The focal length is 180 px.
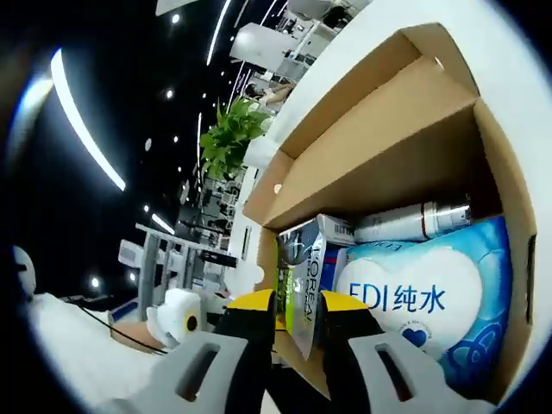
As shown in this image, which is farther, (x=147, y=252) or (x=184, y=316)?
(x=147, y=252)

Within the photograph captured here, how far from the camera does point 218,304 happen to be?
0.702 ft

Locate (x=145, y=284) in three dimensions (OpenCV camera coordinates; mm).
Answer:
(-1748, 887, 1548)

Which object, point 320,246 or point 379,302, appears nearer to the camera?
point 379,302

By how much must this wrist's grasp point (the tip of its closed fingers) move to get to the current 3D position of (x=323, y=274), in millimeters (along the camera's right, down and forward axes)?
(20, 2, 28)

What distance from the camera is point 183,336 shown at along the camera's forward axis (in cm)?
14.8

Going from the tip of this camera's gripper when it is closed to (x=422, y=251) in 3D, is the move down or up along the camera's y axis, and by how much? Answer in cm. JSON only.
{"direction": "up", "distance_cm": 3.3}

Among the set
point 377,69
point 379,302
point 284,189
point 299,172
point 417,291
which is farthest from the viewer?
point 284,189

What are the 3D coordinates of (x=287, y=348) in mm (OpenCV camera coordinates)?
(-2, 143, 149)

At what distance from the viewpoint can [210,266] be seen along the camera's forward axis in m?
2.07

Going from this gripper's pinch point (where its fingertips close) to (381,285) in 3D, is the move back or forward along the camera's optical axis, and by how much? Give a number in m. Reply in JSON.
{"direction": "back", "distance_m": 0.035}

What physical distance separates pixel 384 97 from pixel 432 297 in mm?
167

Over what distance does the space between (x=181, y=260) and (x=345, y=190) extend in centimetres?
232.1

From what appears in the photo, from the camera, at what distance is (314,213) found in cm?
18.7

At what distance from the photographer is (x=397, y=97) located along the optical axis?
0.11 meters

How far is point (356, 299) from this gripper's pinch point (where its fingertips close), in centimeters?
4.6

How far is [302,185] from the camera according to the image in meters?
0.20

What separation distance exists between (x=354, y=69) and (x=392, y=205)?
0.17 metres

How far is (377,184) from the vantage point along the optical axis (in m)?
0.12

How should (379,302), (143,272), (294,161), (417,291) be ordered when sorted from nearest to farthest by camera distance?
(417,291)
(379,302)
(294,161)
(143,272)

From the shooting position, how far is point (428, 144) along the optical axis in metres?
0.07

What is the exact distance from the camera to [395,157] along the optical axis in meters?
0.09

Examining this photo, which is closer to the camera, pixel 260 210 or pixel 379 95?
pixel 379 95

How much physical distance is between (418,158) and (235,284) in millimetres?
920

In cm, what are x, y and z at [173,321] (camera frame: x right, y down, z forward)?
(-13.7, 13.0, 15.2)

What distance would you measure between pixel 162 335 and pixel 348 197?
0.881 ft

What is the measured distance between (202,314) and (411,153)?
27.6 centimetres
